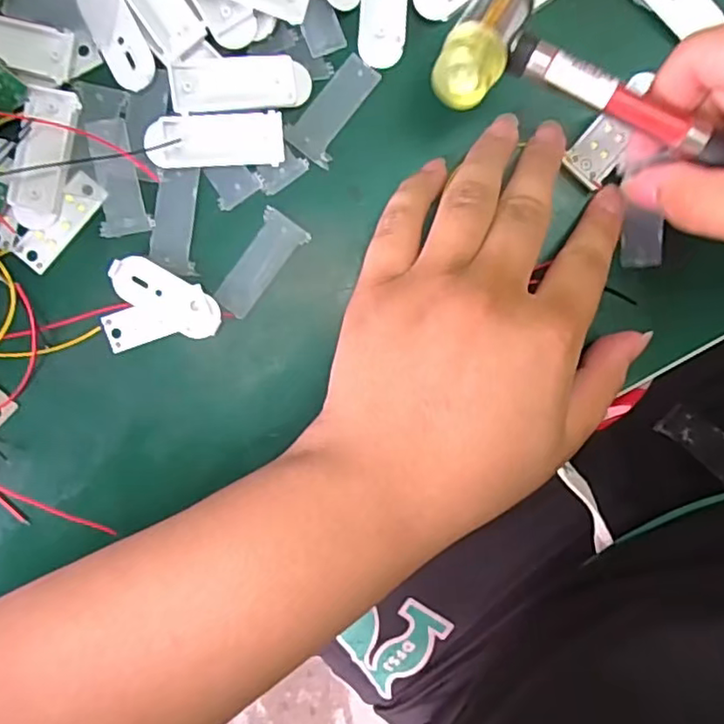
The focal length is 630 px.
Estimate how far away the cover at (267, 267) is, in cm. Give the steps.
Edge pixels: (291, 220), (223, 309)
True size ≈ 4.9 cm
Size in the image = √((291 - 223)² + (309 - 220)²) = 112 px
Depth = focal length × true size / size in the image = 630 × 4.9 / 112 = 27.6 cm
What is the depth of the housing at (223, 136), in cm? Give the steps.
Edge pixels: (143, 143), (283, 137)
True size ≈ 6.0 cm
Size in the image = √((283 - 143)² + (143 - 137)²) = 140 px
Depth = focal length × true size / size in the image = 630 × 6.0 / 140 = 27.0 cm
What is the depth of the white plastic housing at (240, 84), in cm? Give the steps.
Edge pixels: (170, 89), (311, 80)
True size ≈ 6.0 cm
Size in the image = √((311 - 170)² + (89 - 80)²) = 141 px
Depth = focal length × true size / size in the image = 630 × 6.0 / 141 = 26.8 cm
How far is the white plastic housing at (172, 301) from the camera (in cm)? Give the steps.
Edge pixels: (111, 265), (219, 327)
True size ≈ 5.4 cm
Size in the image = √((219 - 111)² + (327 - 265)²) = 125 px
Depth = focal length × true size / size in the image = 630 × 5.4 / 125 = 27.2 cm
